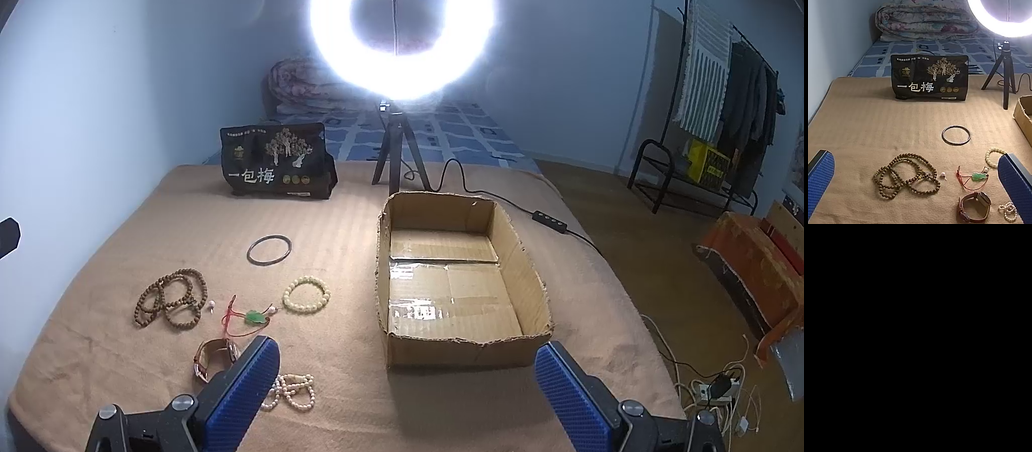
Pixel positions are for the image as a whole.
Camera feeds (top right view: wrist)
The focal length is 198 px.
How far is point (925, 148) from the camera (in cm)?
44.4
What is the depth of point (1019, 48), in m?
1.180
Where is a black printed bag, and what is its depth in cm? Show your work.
Pixel: (930, 77)
Edges: (890, 76), (968, 77)
Span in pixels = √((968 - 890)² + (77 - 76)²) = 78 px
Physical span ≈ 24.0 cm
Distance = focal length · physical span / span in pixels = 198 · 24.0 / 78 = 60.9 cm
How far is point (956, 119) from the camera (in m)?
0.534
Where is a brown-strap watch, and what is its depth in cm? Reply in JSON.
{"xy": [973, 207], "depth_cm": 30.4}
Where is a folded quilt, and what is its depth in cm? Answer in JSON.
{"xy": [927, 17], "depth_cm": 123.5}
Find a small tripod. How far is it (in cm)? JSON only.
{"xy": [1005, 74], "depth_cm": 56.7}
